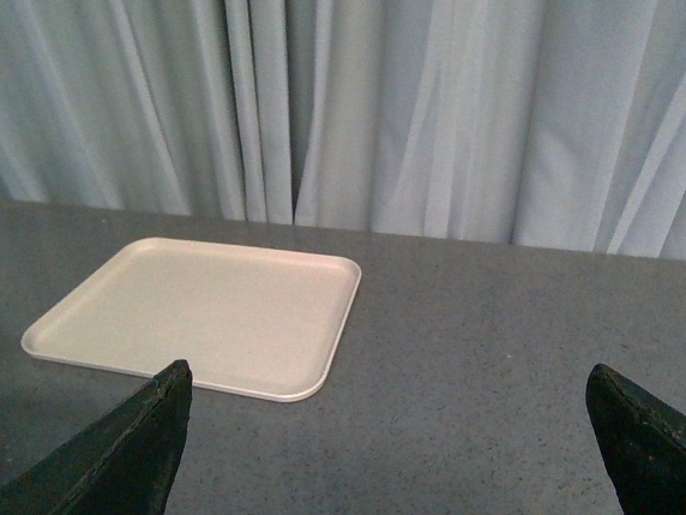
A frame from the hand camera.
(1) Judging from the image, how far is the point at (84, 103) from the point at (480, 11) in millimeters?
Solution: about 536 millimetres
(2) Judging from the image, how far is the point at (228, 111) from the point at (417, 215) in millimeters?
Solution: about 281 millimetres
(3) Judging from the image, how far is the point at (185, 142) from the point at (292, 59) in millimeters?
Solution: about 209 millimetres
(4) Can you tell how far the point at (292, 59) is from the camera in millimeters?
Solution: about 578 millimetres
(5) Depth to the point at (480, 11), please. Use millimeters.
Solution: about 490 millimetres
(6) the depth at the point at (84, 103) in millimeters?
Solution: about 674 millimetres
